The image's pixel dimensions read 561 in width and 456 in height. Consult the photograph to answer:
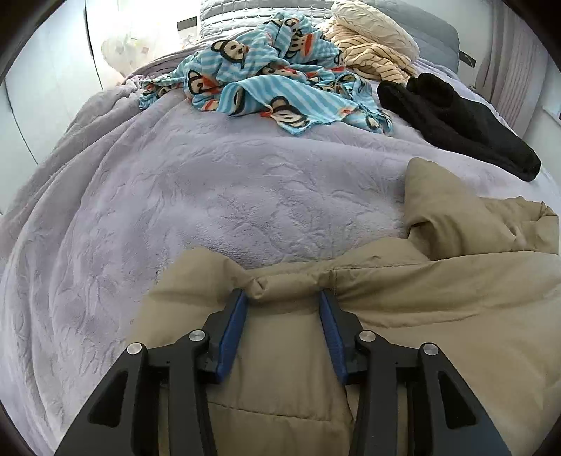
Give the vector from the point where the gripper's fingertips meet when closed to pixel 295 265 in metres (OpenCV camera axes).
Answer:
(0.008, -0.019, 0.002)

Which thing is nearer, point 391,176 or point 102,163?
point 391,176

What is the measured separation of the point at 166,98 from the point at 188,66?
101mm

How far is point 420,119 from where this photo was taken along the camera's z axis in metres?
0.25

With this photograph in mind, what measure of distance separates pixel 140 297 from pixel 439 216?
0.678ft

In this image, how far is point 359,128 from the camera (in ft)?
0.79

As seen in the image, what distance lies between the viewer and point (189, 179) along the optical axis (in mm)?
183

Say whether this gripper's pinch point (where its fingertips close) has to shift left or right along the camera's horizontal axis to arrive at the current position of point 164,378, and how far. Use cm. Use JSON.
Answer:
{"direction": "left", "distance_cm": 4.3}

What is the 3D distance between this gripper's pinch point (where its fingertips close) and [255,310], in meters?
0.02

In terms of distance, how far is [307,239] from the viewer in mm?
146

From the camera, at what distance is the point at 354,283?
10.8cm

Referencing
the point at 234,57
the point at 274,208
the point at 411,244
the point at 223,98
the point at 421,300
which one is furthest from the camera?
the point at 234,57

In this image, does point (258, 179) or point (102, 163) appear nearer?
point (258, 179)

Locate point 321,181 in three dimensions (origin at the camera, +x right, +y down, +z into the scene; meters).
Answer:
(0.032, -0.048, 0.172)

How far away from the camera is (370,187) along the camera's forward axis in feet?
0.57

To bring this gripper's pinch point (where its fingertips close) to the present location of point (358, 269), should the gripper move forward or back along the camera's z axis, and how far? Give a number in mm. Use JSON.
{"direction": "back", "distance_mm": 21}

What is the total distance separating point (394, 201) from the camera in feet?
0.56

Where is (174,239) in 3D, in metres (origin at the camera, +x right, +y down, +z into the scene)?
(-0.082, 0.000, 0.151)

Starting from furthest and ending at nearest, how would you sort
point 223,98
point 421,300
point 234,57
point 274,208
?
point 234,57
point 223,98
point 274,208
point 421,300

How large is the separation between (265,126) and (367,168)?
4.85 inches

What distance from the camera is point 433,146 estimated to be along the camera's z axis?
0.794ft

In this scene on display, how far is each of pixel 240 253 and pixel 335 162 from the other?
114 mm

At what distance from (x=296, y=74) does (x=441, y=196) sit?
31.7 cm

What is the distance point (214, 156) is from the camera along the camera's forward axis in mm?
189

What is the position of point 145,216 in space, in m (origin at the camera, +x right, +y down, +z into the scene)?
(-0.124, -0.021, 0.168)

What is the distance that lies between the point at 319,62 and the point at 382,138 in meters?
0.31

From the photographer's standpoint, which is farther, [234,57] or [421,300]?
[234,57]
